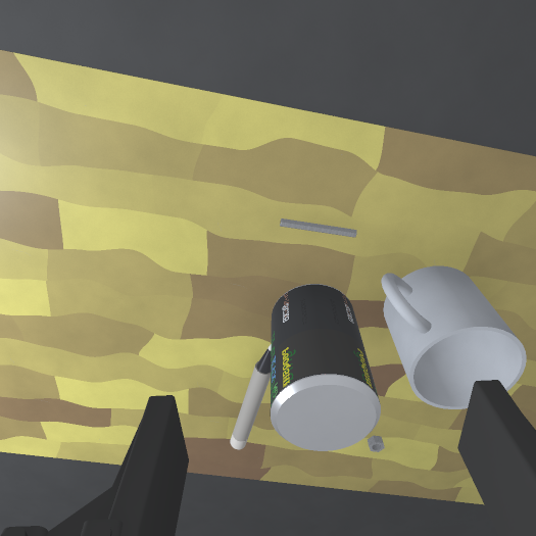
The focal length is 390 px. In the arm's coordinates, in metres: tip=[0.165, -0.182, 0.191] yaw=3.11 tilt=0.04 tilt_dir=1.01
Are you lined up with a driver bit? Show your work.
Driver bit: pixel (318, 228)
Spot straight below the gripper: (292, 170)
Offset right in the image ~ 0.019 m
Offset up in the image ~ -0.045 m
Image right, in the arm's axes = (cos(yaw), sin(yaw)) = (cos(3.11), sin(3.11)) = (-1.000, 0.032)
Image up, in the arm's axes = (-sin(yaw), cos(yaw)) = (-0.032, -1.000)
Move = offset right * image right + offset up * image up = 0.019 * (-1.000, 0.032) + (-0.045) * (-0.032, -1.000) = (-0.018, 0.046) m
New position = tip + move = (0.165, -0.182) + (-0.018, 0.046) = (0.147, -0.136) m
Distance to move = sqrt((-0.018)**2 + 0.046**2) = 0.049 m
Lined up (within 0.02 m)? 0.049 >= 0.02, so no
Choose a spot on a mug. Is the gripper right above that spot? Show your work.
Mug: pixel (444, 318)
Spot straight below the gripper: (292, 170)
Offset right in the image ~ 0.103 m
Offset up in the image ~ -0.092 m
Image right, in the arm's axes = (cos(yaw), sin(yaw)) = (cos(3.11), sin(3.11)) = (-1.000, 0.032)
Image up, in the arm's axes = (-sin(yaw), cos(yaw)) = (-0.032, -1.000)
Move = offset right * image right + offset up * image up = 0.103 * (-1.000, 0.032) + (-0.092) * (-0.032, -1.000) = (-0.100, 0.095) m
New position = tip + move = (0.165, -0.182) + (-0.100, 0.095) = (0.065, -0.087) m
Distance to move = sqrt((-0.100)**2 + 0.095**2) = 0.138 m
Lined up (within 0.02 m)? 0.138 >= 0.02, so no
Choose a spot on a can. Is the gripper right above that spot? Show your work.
Can: pixel (320, 371)
Spot straight below the gripper: (292, 170)
Offset right in the image ~ 0.011 m
Offset up in the image ~ -0.099 m
Image right, in the arm's axes = (cos(yaw), sin(yaw)) = (cos(3.11), sin(3.11)) = (-1.000, 0.032)
Image up, in the arm's axes = (-sin(yaw), cos(yaw)) = (-0.032, -1.000)
Move = offset right * image right + offset up * image up = 0.011 * (-1.000, 0.032) + (-0.099) * (-0.032, -1.000) = (-0.008, 0.099) m
New position = tip + move = (0.165, -0.182) + (-0.008, 0.099) = (0.157, -0.083) m
Distance to move = sqrt((-0.008)**2 + 0.099**2) = 0.099 m
Lined up (within 0.02 m)? 0.099 >= 0.02, so no
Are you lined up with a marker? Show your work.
Marker: pixel (251, 401)
Spot straight below the gripper: (292, 170)
Offset right in the image ~ -0.046 m
Offset up in the image ~ -0.226 m
Image right, in the arm's axes = (cos(yaw), sin(yaw)) = (cos(3.11), sin(3.11)) = (-1.000, 0.032)
Image up, in the arm's axes = (-sin(yaw), cos(yaw)) = (-0.032, -1.000)
Move = offset right * image right + offset up * image up = -0.046 * (-1.000, 0.032) + (-0.226) * (-0.032, -1.000) = (0.053, 0.225) m
New position = tip + move = (0.165, -0.182) + (0.053, 0.225) = (0.218, 0.043) m
Distance to move = sqrt(0.053**2 + 0.225**2) = 0.231 m
Lined up (within 0.02 m)? 0.231 >= 0.02, so no
